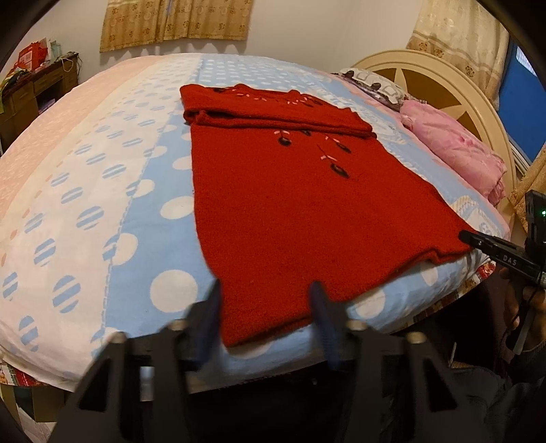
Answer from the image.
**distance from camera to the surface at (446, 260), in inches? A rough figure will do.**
6 in

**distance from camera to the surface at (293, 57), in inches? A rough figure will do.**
66 in

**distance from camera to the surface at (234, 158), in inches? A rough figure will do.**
8 in

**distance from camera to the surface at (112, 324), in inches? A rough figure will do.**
4 in

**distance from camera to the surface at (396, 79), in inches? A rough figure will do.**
40 in

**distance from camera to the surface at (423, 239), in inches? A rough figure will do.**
6 in

